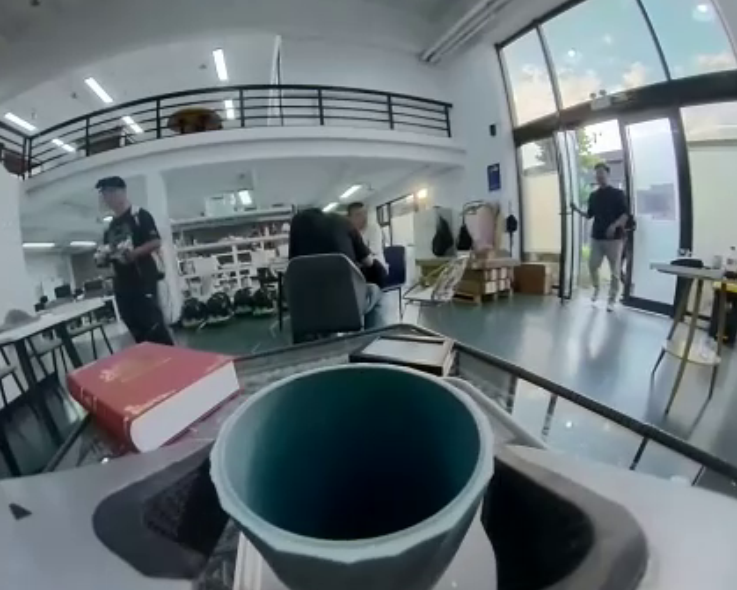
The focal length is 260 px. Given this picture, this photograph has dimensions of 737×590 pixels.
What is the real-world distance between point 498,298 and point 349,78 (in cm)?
429.2

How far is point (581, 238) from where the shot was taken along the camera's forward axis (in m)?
3.15

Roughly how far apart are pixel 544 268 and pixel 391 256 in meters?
2.47

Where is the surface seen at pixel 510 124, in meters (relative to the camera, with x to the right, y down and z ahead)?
(2.331, -2.784, 3.710)

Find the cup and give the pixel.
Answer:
(352, 483)

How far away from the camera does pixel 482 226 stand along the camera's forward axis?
13.278 ft

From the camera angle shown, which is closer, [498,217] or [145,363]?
[145,363]

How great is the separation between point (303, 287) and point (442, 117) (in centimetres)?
491.8

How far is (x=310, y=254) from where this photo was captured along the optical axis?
4.908 ft

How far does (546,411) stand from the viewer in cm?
32.0

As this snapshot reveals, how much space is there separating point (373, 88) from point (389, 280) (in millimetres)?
3698

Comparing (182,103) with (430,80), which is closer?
(182,103)

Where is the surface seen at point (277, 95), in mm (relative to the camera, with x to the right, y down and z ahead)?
(-1340, -3076, 3438)

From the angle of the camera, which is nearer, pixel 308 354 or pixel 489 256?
pixel 308 354

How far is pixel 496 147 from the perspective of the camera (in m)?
3.83

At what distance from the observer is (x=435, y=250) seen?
16.234ft

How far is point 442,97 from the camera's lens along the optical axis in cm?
444.0

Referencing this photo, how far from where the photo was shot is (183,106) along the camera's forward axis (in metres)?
3.02
